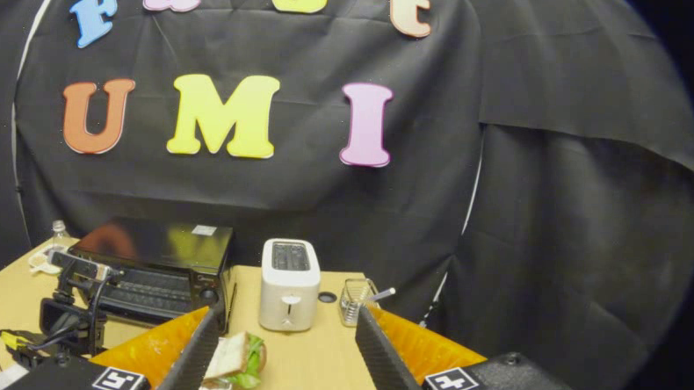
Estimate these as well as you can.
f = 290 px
the point at [447, 246] camera distance - 1043 mm
depth to the point at [362, 209] - 930 mm
the point at [450, 62] camera depth - 940 mm
camera range to the point at [349, 122] - 874 mm
